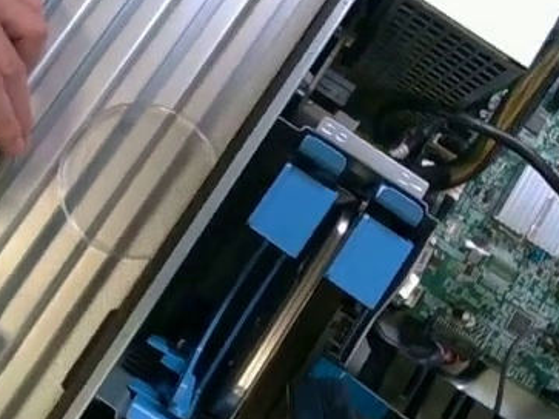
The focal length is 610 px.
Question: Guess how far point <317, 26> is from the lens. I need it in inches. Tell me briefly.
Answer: Point <317, 26> appears at a camera distance of 7.8 in.

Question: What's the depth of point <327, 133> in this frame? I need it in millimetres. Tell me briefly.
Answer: Looking through the camera, point <327, 133> is about 211 mm away.

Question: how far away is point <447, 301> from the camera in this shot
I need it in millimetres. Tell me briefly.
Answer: In this image, the depth of point <447, 301> is roughly 352 mm.

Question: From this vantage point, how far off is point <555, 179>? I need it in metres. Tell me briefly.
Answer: From where the picture was taken, point <555, 179> is about 0.268 m away.

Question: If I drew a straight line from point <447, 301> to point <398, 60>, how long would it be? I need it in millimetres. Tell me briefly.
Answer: The segment joining point <447, 301> and point <398, 60> has a length of 155 mm.

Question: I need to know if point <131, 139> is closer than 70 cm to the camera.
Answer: Yes

